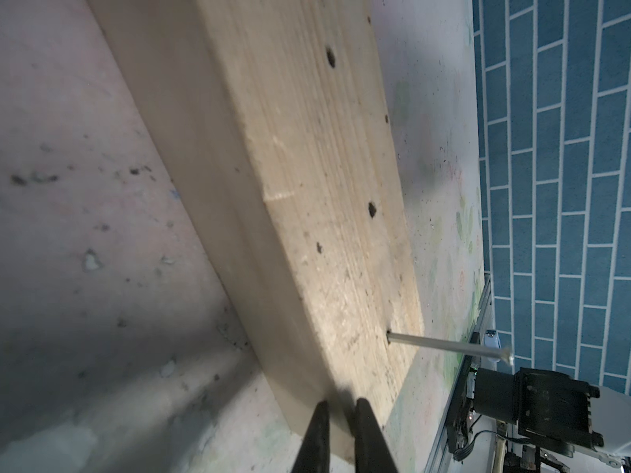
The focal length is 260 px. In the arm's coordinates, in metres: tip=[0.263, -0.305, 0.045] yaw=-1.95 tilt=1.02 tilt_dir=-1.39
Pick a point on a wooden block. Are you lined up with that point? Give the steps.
Wooden block: pixel (254, 81)
Where the gripper would land, going straight down: (305, 389)
Error right in the picture ≈ -0.037 m
Error up in the picture ≈ 0.090 m
Picture right, in the arm's axes = (cos(yaw), sin(yaw)) = (cos(-1.95), sin(-1.95)) = (-0.370, -0.929)
Picture up, in the arm's axes = (-sin(yaw), cos(yaw)) = (0.929, -0.370)
Move = error right · picture right + error up · picture up = -0.037 · (-0.370, -0.929) + 0.090 · (0.929, -0.370) = (0.097, 0.001) m
Target = tip + move = (0.263, -0.305) + (0.097, 0.001) = (0.360, -0.304) m
Distance to move = √(0.097² + 0.001²) = 0.097 m
Lined up (within 0.02 m)? 0.097 ≥ 0.02, so no
